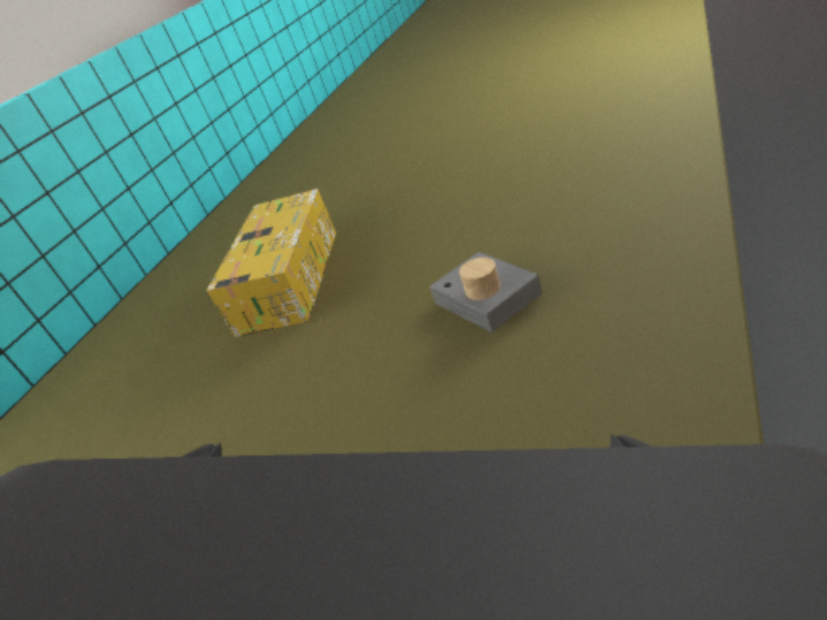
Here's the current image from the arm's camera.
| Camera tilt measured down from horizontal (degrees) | 34° |
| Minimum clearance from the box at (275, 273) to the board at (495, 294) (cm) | 12.1 cm |
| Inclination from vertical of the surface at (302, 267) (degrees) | 0° |
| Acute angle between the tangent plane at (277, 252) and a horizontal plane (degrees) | 0° |
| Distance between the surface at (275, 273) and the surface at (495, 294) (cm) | 19.2 cm |
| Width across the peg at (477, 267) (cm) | 2.9 cm |
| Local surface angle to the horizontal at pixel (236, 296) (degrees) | 90° |
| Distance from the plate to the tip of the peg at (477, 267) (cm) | 2.1 cm |
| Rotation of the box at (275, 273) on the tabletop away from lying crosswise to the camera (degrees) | 87° |
